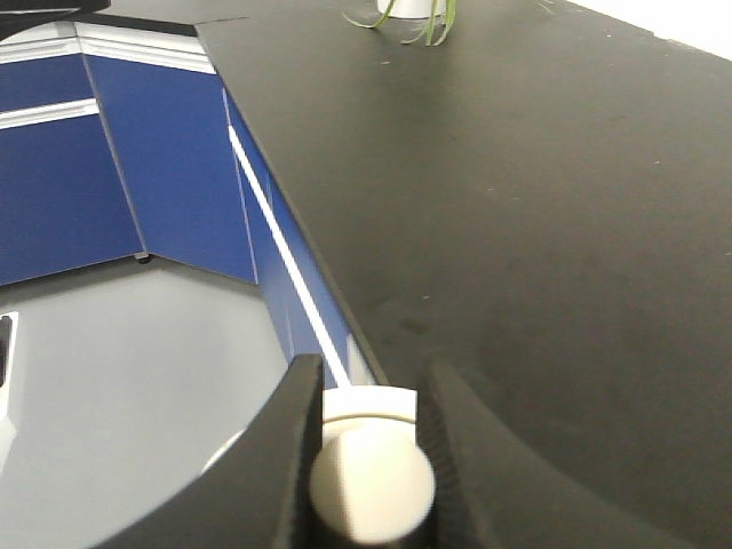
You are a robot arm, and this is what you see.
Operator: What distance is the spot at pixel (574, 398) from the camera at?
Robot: It's 38.8 cm away.
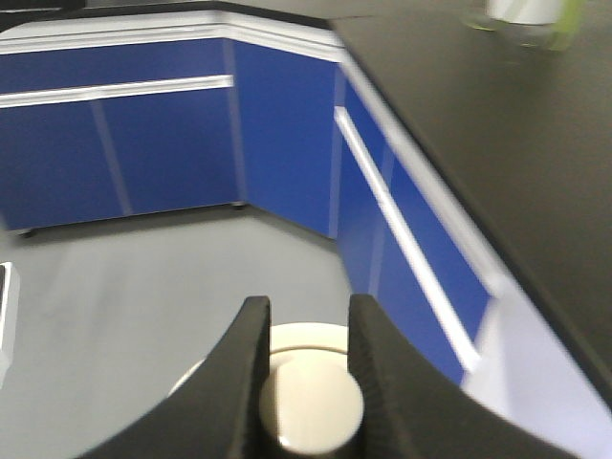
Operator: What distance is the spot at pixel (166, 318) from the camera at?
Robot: It's 133.2 cm away.
